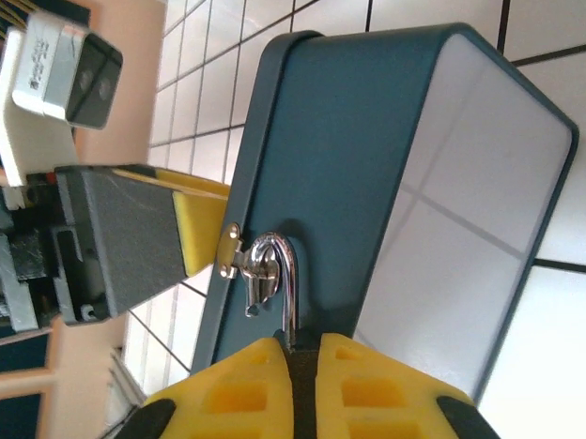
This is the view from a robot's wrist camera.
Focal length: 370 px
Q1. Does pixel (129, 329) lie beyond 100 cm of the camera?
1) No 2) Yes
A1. 1

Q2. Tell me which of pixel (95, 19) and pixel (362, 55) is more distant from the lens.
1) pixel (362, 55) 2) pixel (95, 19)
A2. 2

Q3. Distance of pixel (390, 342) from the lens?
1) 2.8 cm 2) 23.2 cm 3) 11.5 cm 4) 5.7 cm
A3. 3

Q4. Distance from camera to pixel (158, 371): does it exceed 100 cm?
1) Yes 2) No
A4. 2

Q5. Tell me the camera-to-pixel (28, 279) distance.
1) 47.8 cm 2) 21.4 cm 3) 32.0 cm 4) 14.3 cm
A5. 4

